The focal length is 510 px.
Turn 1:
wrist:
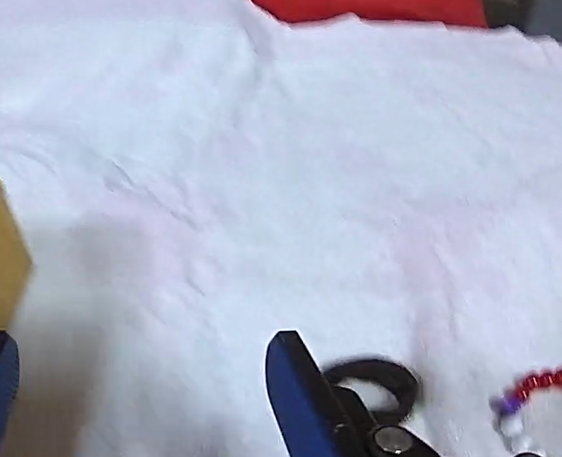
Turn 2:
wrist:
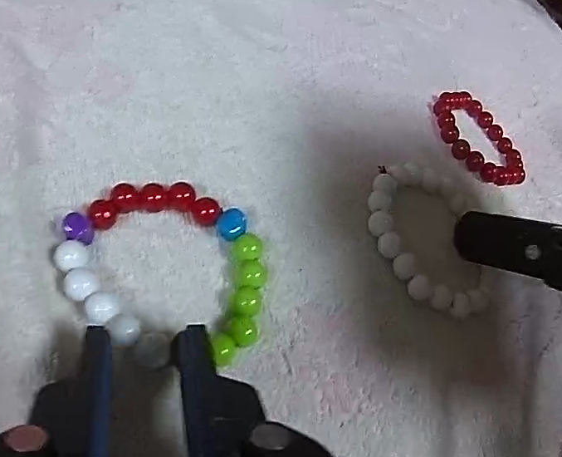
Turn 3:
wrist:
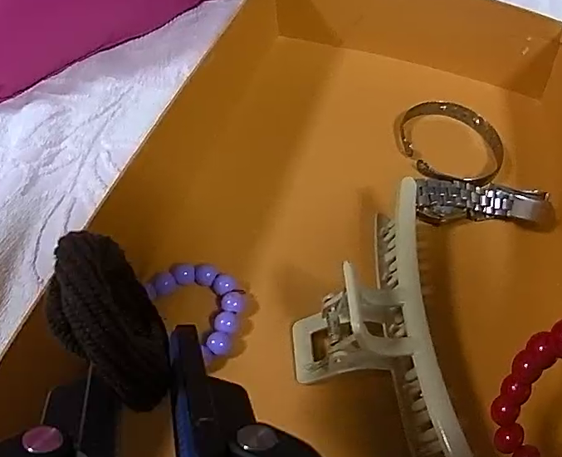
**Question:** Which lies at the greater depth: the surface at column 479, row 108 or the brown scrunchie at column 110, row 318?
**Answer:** surface at column 479, row 108

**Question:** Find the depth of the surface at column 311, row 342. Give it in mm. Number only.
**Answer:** 193

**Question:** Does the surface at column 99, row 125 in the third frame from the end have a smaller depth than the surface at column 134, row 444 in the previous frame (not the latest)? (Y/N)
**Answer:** N.

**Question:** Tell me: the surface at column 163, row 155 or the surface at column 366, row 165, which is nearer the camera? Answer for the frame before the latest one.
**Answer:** surface at column 163, row 155

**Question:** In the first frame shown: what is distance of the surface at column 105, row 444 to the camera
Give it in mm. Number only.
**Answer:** 189

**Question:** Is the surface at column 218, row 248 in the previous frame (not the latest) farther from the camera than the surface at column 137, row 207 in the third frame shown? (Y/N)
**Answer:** N.

